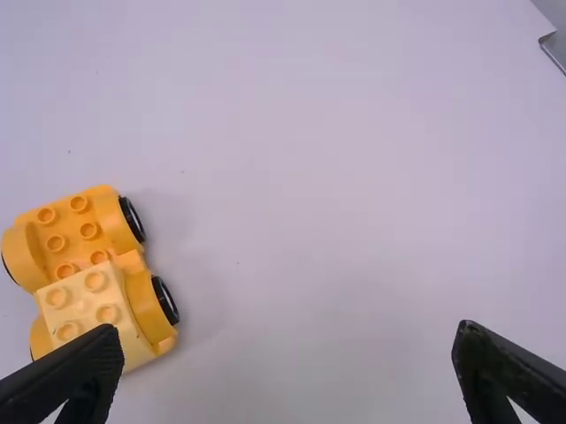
**Question:** Should the jaws be shifted right to match up with the light yellow block at x=85, y=300?
**Answer:** no

**Question:** Guess how far the light yellow block at x=85, y=300 is from the lens. Answer in inches. Number only.
**Answer:** 5.8

